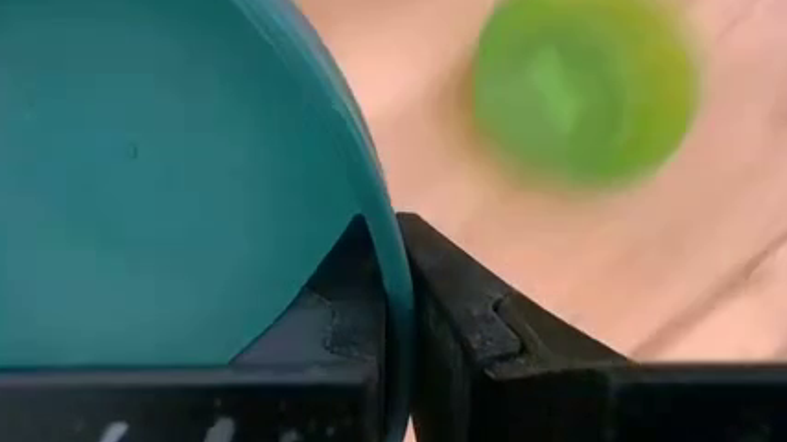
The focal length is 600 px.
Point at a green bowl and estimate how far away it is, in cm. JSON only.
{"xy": [583, 76], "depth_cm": 35.2}
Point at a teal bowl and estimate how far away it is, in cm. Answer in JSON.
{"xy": [63, 175], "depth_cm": 13.0}
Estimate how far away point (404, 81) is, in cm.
34.9
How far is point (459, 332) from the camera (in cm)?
6.5
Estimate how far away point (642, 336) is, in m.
0.331
